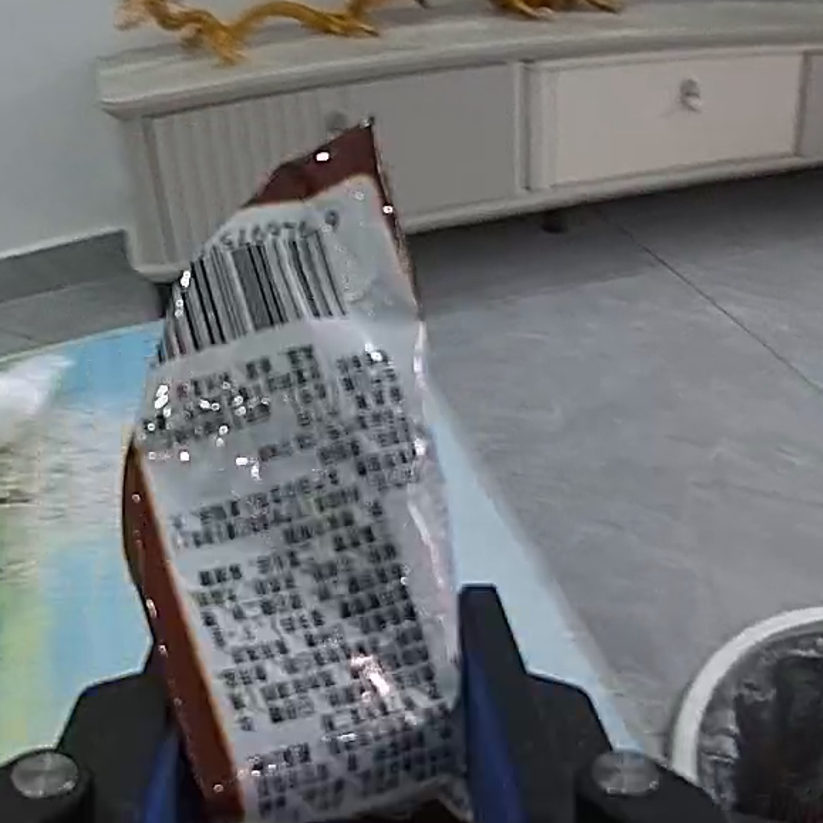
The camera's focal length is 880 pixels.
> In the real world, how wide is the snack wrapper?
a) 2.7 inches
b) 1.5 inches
b
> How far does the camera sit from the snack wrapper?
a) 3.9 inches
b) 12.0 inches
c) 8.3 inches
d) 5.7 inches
a
